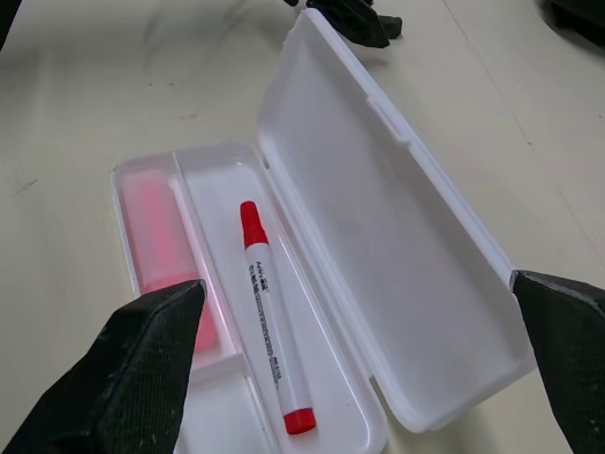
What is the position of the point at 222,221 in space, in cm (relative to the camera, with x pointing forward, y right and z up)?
(25.9, -4.5, 0.3)

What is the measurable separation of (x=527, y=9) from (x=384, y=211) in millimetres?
401

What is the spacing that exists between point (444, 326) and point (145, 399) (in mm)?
128

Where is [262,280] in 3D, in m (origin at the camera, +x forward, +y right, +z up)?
(0.231, -0.020, -0.027)

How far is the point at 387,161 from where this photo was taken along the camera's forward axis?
19.1 cm

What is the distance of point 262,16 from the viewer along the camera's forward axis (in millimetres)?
395

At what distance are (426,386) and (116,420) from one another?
0.15m

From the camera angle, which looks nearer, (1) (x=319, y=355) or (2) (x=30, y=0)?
(1) (x=319, y=355)

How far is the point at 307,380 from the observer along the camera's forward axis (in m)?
0.21

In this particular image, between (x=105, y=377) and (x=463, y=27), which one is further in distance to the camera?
(x=463, y=27)

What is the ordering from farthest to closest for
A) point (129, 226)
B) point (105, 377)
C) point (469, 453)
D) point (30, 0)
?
point (30, 0) → point (129, 226) → point (469, 453) → point (105, 377)

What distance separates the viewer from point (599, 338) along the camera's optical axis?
0.07 meters

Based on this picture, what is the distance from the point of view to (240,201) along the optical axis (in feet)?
0.88

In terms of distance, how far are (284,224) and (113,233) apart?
0.305 feet

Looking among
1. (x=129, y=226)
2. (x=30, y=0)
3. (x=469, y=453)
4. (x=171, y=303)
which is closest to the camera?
(x=171, y=303)

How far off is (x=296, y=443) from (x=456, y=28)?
39.6 centimetres

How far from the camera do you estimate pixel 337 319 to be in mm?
227

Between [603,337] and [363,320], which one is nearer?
[603,337]

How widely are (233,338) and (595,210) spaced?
0.26 meters

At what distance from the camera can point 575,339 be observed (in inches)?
2.98

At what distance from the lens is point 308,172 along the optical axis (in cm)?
25.7

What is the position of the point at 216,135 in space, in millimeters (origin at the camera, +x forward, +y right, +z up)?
(303, -57, 60)

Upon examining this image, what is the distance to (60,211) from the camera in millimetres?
253
